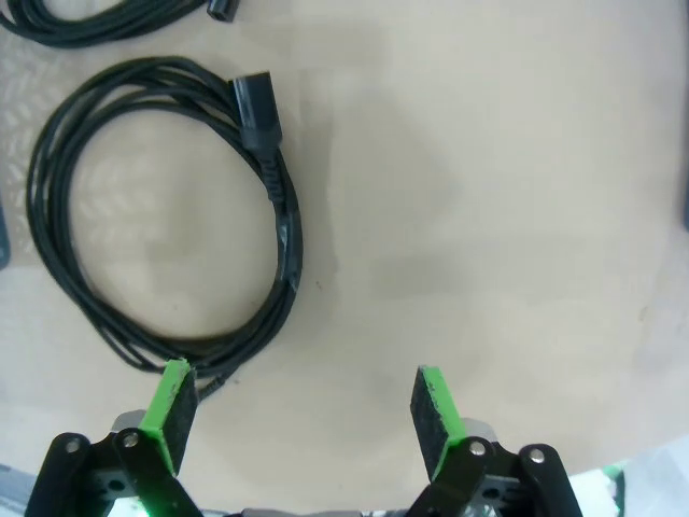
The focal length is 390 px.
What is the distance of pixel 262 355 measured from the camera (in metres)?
0.22

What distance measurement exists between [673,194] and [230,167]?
0.887 feet

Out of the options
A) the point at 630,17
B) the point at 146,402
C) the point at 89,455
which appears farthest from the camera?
the point at 146,402

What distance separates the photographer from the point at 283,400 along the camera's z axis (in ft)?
0.78

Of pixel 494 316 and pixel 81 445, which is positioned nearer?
pixel 81 445

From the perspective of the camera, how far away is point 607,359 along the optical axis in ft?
0.79

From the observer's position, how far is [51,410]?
0.814ft

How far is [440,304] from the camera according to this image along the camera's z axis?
0.701 feet

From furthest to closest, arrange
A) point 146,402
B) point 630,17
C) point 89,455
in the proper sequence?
point 146,402 → point 630,17 → point 89,455

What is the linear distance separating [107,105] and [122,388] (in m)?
0.18

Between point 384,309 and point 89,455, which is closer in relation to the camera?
point 89,455

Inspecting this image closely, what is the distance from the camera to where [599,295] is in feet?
0.71

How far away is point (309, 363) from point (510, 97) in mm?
183

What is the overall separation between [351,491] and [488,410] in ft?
0.43

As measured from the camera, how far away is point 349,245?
19.8 centimetres

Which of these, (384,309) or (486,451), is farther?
(384,309)

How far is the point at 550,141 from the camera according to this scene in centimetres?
17.7

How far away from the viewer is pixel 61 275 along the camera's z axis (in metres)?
0.18

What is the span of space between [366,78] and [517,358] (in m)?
0.19

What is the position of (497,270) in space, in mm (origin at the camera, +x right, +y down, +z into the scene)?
(85, 1, 207)

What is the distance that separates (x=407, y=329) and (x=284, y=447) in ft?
0.42

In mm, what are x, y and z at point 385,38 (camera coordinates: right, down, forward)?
(19, -105, 157)

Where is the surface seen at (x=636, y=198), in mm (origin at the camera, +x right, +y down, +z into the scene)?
(179, -43, 190)
